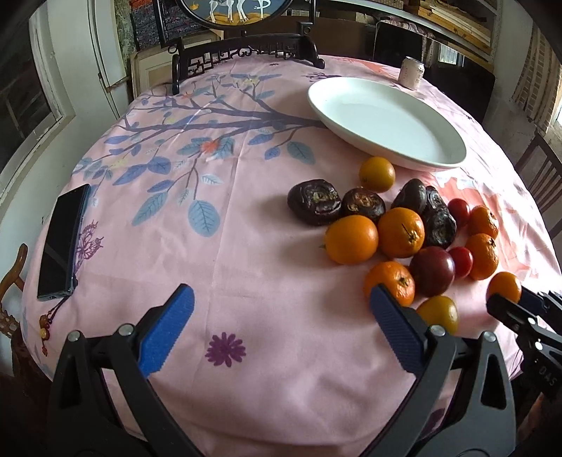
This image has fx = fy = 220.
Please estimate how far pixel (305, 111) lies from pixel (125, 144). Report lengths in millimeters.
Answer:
297 mm
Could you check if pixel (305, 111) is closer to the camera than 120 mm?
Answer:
Nope
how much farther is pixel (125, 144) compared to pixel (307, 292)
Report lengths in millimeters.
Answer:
123 mm
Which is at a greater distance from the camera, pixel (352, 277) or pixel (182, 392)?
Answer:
Pixel (352, 277)
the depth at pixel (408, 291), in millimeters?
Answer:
120 mm
